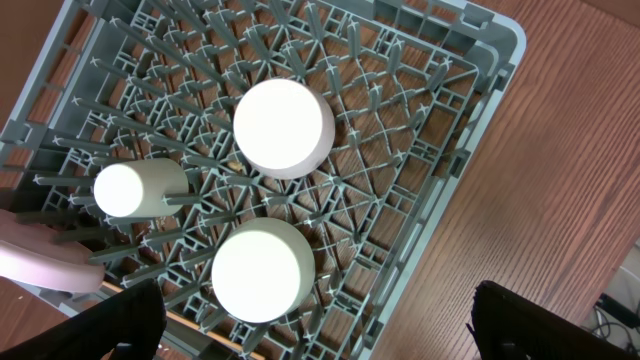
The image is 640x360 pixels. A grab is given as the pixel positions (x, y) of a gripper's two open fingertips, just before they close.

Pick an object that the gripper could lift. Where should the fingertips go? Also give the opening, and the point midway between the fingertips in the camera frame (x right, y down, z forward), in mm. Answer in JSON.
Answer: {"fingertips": [[141, 226], [142, 151]], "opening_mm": 86, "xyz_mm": [-200, 12, 370]}

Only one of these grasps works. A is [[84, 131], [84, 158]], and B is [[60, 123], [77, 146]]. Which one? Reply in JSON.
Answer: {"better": "A", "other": "blocked"}

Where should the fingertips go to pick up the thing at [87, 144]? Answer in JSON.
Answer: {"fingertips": [[79, 129], [82, 160]]}

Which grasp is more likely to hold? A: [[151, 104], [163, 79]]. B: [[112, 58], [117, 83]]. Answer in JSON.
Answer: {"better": "B", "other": "slips"}

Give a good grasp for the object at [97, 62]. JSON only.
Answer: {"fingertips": [[114, 86], [126, 60]]}

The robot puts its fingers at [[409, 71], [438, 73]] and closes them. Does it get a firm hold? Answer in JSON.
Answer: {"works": false, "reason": "misses"}

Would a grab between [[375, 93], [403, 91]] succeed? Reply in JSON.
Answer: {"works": false, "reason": "misses"}

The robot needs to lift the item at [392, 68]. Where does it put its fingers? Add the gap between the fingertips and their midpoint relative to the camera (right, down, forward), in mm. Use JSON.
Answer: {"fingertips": [[375, 60], [414, 54]], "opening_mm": 45, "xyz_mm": [92, -143, 381]}

